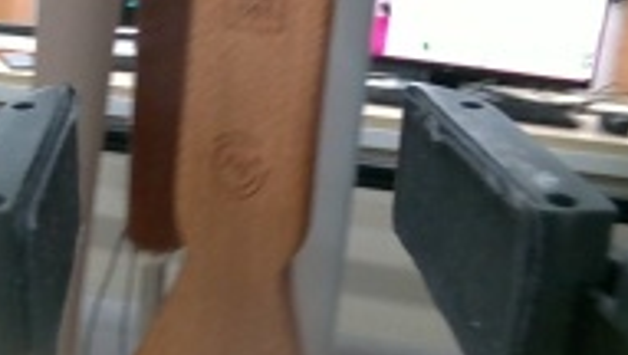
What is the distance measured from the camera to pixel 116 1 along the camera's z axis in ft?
0.448

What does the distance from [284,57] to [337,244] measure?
0.063m

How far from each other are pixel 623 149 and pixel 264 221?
1445mm

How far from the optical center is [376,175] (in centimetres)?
110.5

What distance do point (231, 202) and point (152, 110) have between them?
0.057 meters

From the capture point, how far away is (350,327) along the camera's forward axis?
160.9cm

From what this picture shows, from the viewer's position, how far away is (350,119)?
0.531 ft

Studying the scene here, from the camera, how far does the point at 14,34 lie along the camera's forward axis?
1.881 meters

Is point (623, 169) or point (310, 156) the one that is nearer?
point (310, 156)

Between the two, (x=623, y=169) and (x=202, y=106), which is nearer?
(x=202, y=106)

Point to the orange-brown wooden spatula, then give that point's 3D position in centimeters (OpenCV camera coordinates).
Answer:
(254, 110), at (-1.0, -1.2, 12.2)

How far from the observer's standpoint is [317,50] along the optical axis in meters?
0.119

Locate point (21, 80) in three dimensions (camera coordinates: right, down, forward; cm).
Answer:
(-60.0, -19.6, 138.3)

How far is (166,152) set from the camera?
177 millimetres

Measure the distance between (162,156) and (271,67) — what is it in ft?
0.219

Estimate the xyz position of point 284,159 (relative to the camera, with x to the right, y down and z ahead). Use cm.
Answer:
(-0.5, -0.3, 12.3)

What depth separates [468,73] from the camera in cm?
171.0
